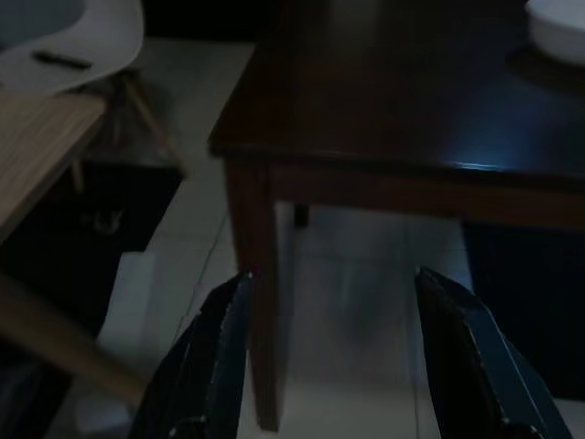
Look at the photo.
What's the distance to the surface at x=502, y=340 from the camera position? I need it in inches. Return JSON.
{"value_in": 3.0}

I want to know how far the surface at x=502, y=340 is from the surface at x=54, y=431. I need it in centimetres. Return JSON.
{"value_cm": 102.5}

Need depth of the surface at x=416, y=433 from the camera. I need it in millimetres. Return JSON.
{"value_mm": 849}

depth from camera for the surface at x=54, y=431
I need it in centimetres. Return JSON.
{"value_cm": 86.0}

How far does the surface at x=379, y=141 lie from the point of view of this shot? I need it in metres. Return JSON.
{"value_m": 0.408}

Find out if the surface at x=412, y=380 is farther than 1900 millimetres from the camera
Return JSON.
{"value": false}

